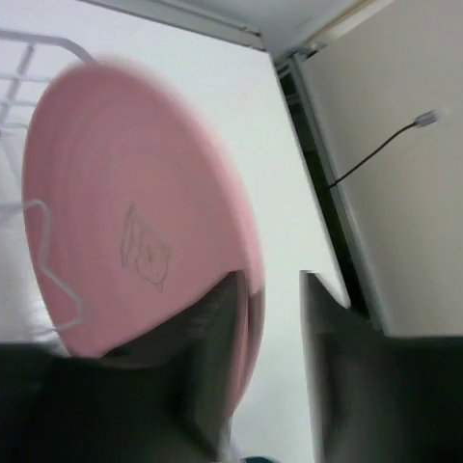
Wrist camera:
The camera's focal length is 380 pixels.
Taking the dish rack seen at (10, 313) as reference, the pink plate seen at (141, 190) appears on the right side in the photo.
Toward the pink plate seen at (141, 190), the dish rack seen at (10, 313) must move in the image in this vertical direction: up.
